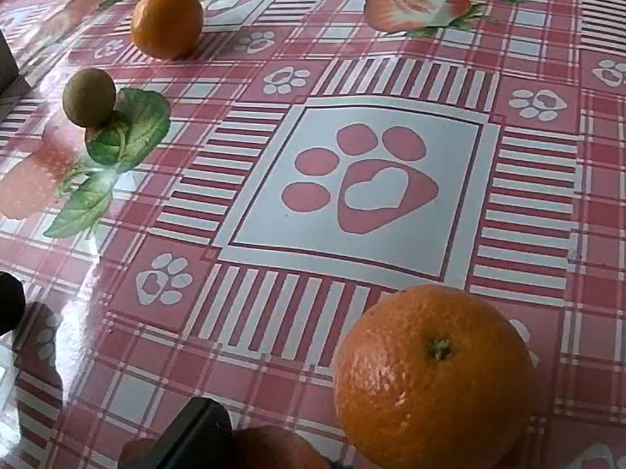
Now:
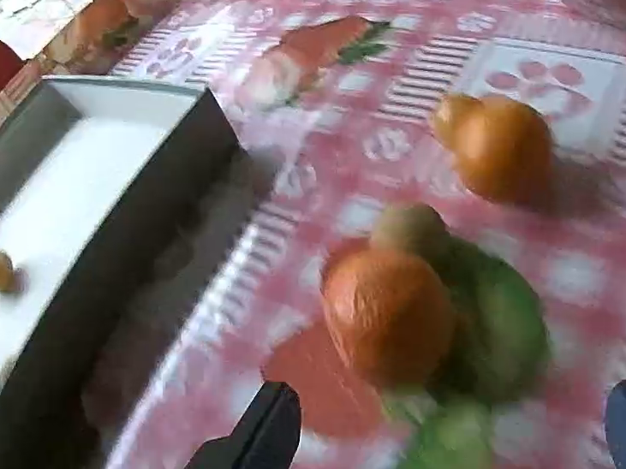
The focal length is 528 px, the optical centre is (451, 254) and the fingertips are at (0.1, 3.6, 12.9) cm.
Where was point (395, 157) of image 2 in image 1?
[111, 54]
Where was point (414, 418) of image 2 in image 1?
[72, 189]
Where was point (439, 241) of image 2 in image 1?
[111, 82]
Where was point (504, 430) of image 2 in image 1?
[123, 183]
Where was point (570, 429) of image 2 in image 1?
[167, 175]
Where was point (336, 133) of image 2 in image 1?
[80, 50]
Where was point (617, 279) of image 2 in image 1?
[230, 86]
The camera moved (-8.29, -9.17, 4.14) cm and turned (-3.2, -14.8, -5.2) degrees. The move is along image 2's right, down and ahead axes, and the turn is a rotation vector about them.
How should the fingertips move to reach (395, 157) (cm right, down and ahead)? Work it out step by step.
In image 1: (111, 54)
Lens distortion: too large to triangulate
Depth by eye ≈ 20.5 cm
Right of the camera = (x − centre x) × depth ÷ focal length = (395 − 451) × 20.5 ÷ 528 = -2.2 cm
Down from the camera = (y − centre y) × depth ÷ focal length = (157 − 254) × 20.5 ÷ 528 = -3.8 cm
From the fingertips = (right, down, depth) − fingertips = (-2.2, -3.8, 20.5) − (0.1, 3.6, 12.9) = (-2.3, -7.4, 7.6) cm
Would closing now pinch that exact spot? no
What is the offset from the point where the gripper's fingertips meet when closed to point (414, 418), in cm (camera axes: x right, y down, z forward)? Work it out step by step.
In image 1: (72, 189)
Lens distortion: too large to triangulate
Depth by eye ≈ 14.6 cm
Right of the camera ≈ -1.0 cm
Down from the camera ≈ 4.7 cm
From the fingertips = (right, down, depth) − fingertips = (-1.0, 4.7, 14.6) − (0.1, 3.6, 12.9) = (-1.1, 1.1, 1.7) cm
Would closing now pinch that exact spot? maybe
